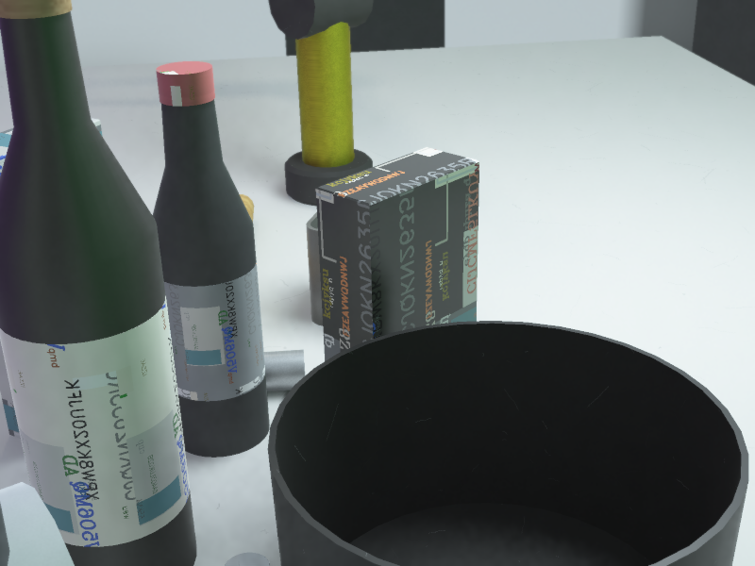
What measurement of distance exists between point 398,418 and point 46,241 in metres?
0.205

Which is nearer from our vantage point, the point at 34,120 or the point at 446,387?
the point at 34,120

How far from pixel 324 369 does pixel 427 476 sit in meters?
0.107

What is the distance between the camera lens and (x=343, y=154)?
3.280 ft

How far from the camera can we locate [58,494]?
0.479 metres

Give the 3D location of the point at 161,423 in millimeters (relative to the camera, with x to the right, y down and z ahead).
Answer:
(-102, 66, 484)

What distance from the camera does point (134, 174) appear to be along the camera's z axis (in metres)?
1.103

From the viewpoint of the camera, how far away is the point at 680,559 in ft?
1.187

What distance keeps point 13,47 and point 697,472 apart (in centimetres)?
35.1

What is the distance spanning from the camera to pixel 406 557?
53.1 centimetres

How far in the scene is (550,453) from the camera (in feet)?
1.799

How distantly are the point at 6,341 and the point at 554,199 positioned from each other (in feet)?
2.144

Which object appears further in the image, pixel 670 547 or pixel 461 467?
pixel 461 467

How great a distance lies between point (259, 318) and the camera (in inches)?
24.07

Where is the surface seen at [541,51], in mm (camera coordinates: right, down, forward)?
(252, -357, 1581)

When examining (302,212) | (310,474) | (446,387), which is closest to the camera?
(310,474)

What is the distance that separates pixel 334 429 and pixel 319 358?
22.3 centimetres

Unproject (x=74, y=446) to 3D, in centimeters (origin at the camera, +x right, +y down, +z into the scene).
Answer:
(-13.7, 7.4, 46.5)

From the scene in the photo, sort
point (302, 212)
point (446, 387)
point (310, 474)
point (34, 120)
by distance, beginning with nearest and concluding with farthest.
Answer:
point (34, 120), point (310, 474), point (446, 387), point (302, 212)

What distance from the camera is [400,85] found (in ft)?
4.643

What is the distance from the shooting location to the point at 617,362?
50.6 centimetres

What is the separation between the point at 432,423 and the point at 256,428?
13.4 cm
